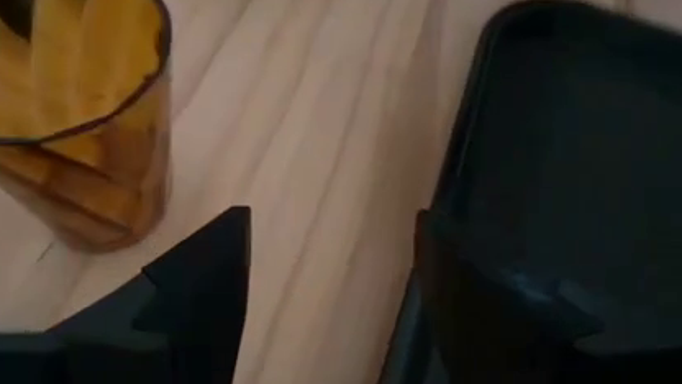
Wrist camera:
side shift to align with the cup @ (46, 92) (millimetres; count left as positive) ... +117
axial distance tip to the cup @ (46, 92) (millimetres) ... 125
